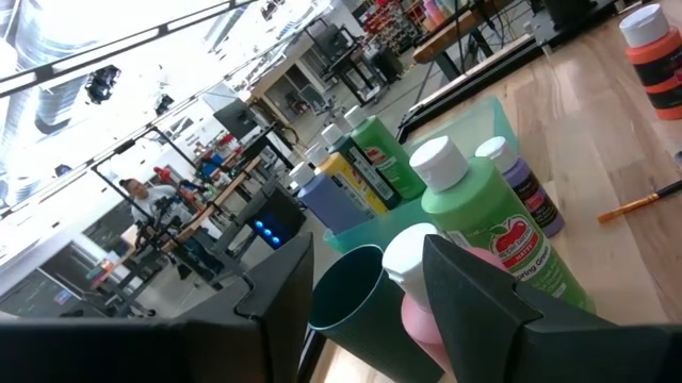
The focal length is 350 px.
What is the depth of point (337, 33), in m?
4.697
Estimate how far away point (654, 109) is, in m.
0.318
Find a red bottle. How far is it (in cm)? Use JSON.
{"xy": [652, 37], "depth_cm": 28.0}
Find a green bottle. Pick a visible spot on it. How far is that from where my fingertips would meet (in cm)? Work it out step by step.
Where the fingertips would meet: pixel (375, 255), depth ≈ 11.0 cm
Green bottle: pixel (370, 134), depth ≈ 49.7 cm
Ahead = object depth - fingertip depth = 49.7 - 11.0 = 38.7 cm
Right of the fingertips ≈ 2.8 cm
Down from the fingertips ≈ -10.6 cm
Distance = sqrt(ahead^2 + right^2 + down^2) = sqrt(38.7^2 + 2.8^2 + (-10.6)^2) = 40.2 cm
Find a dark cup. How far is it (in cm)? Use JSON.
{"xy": [339, 298], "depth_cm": 30.3}
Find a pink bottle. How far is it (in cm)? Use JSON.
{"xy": [403, 251], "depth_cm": 13.5}
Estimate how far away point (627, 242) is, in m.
0.252
